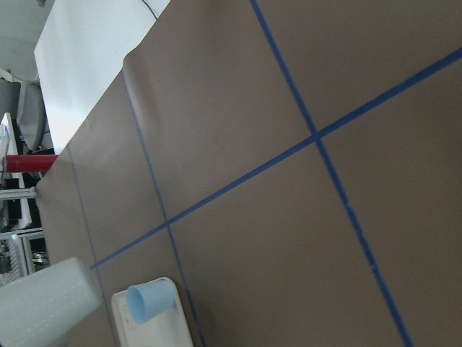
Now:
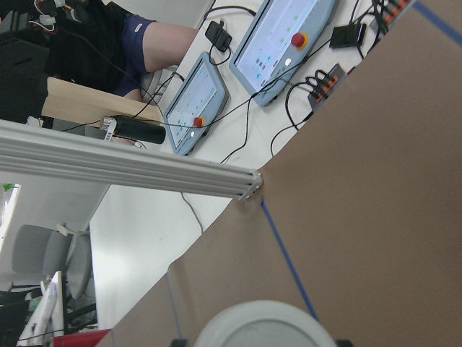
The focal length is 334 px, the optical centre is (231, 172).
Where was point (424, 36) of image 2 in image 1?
out of view
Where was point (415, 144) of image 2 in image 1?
out of view
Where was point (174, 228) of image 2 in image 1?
[130, 35]
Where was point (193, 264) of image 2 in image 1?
[151, 51]
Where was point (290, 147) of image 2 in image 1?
out of view
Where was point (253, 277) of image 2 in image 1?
[219, 46]
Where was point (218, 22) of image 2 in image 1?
out of view
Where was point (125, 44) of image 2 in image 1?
out of view
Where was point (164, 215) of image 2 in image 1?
[119, 23]
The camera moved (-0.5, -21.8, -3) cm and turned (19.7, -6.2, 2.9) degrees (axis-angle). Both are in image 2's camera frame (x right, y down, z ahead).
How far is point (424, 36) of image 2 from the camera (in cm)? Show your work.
Same point in image 1: out of view, so can't triangulate
Estimated depth ~ 46.6 cm
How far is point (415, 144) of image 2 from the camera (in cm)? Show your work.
Same point in image 1: out of view, so can't triangulate
Estimated depth ~ 45.7 cm
